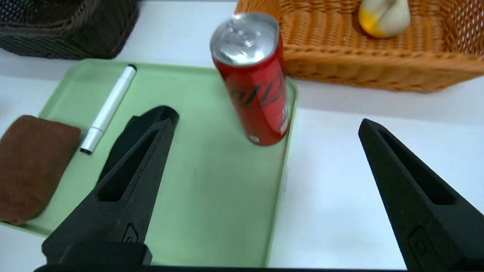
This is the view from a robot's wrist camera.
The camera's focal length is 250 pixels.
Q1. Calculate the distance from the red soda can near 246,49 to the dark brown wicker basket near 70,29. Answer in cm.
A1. 28 cm

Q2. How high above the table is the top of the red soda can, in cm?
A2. 15 cm

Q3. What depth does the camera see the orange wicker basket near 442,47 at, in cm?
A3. 32 cm

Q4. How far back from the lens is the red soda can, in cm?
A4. 18 cm

